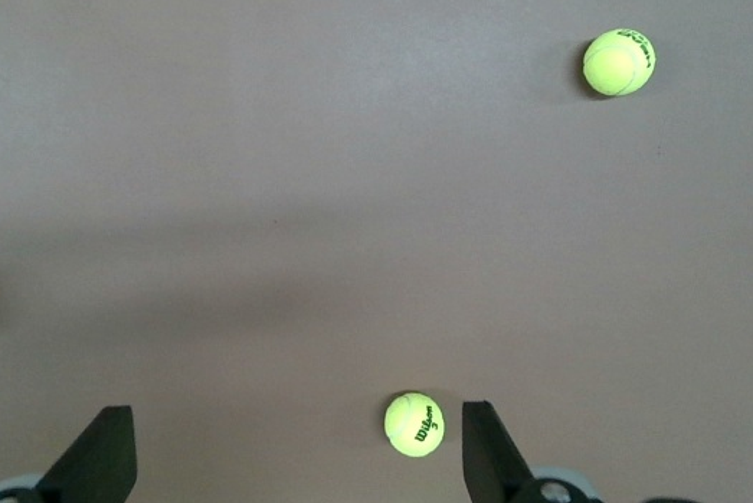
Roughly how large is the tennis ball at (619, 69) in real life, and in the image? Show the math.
True span ~ 6.4 cm
Endpoints: (619, 29), (619, 94)
Apparent span = 94 - 29 = 65 px
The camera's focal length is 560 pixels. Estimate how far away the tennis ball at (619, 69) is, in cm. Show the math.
Depth = focal length * true span / apparent span = 560 * 6.4 / 65 = 55.1 cm
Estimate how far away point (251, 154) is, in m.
0.638
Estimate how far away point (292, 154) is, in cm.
63.7
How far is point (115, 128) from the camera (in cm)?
63.8
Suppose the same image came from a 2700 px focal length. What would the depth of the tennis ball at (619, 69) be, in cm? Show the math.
Depth = focal length * true span / apparent span = 2700 * 6.4 / 65 = 265.8 cm
